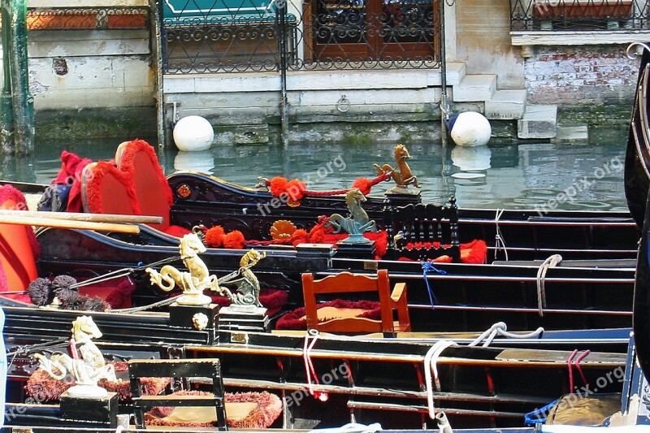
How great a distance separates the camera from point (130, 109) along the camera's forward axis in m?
21.5

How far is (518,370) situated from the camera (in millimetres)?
6316

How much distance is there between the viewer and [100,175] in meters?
9.03

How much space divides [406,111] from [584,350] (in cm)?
1317

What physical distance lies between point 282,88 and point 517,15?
264 centimetres

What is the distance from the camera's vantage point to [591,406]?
586 centimetres

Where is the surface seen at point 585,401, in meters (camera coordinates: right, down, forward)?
(0.73, 0.52, 5.94)

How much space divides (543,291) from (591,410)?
2.40m

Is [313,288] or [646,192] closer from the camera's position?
[646,192]

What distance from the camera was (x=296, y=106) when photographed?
1971cm

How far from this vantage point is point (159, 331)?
663 cm

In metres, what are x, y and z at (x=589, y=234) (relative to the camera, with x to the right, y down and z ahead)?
(1.22, 0.08, 9.75)

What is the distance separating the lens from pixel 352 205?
29.5 ft

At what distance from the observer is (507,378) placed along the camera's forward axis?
635 cm

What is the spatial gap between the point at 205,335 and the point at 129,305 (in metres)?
1.94

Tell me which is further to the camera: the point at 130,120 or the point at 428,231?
the point at 130,120

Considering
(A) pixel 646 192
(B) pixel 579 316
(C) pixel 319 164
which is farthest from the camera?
(C) pixel 319 164

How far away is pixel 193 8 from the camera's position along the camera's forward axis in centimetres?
2056

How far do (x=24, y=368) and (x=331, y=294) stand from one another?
195 centimetres

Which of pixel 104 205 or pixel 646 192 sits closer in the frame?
pixel 646 192

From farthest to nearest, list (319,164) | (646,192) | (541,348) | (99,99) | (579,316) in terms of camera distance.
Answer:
(99,99) → (319,164) → (579,316) → (541,348) → (646,192)

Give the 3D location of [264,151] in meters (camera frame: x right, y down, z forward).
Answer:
(-0.55, -0.60, 19.36)

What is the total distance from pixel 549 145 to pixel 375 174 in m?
2.73
